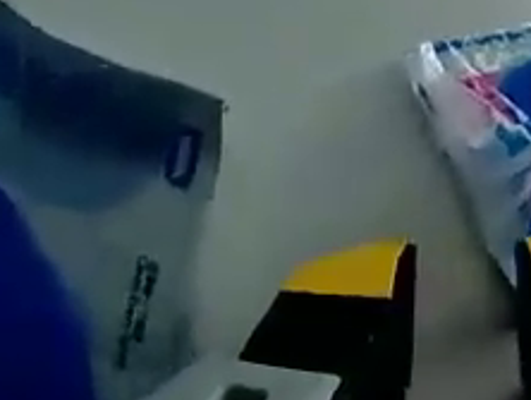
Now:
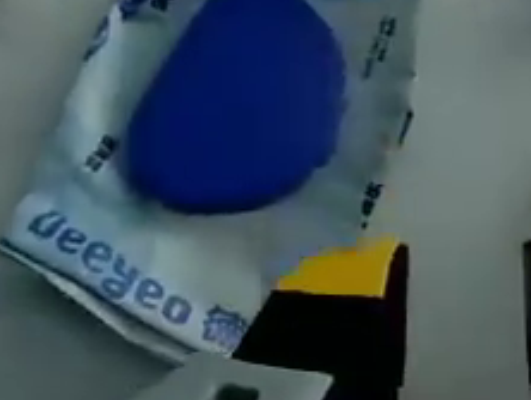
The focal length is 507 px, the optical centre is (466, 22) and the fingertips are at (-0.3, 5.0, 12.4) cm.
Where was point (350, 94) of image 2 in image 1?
[99, 395]
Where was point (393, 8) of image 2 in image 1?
[156, 237]
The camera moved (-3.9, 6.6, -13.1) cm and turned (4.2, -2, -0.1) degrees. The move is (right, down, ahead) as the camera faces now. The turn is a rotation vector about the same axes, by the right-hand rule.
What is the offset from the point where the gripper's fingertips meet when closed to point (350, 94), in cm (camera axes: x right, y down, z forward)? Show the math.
Same point in image 1: (99, 395)
Lens distortion: too large to triangulate
Depth by eye ≈ 19.8 cm
Right of the camera ≈ -4.7 cm
Down from the camera ≈ 2.9 cm
From the fingertips = (right, down, depth) - fingertips = (-4.7, 2.9, 19.8) - (-0.3, 5.0, 12.4) = (-4.4, -2.1, 7.4) cm
Between the fingers? no
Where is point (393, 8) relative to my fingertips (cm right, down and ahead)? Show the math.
Same point in image 1: (156, 237)
Lens distortion: too large to triangulate
Depth by eye ≈ 23.1 cm
Right of the camera = (x - centre x) · depth / focal length = (393 - 466) · 23.1 / 507 = -3.3 cm
Down from the camera = (y - centre y) · depth / focal length = (8 - 22) · 23.1 / 507 = -0.6 cm
From the fingertips = (right, down, depth) - fingertips = (-3.3, -0.6, 23.1) - (-0.3, 5.0, 12.4) = (-3.0, -5.6, 10.7) cm
Between the fingers? no
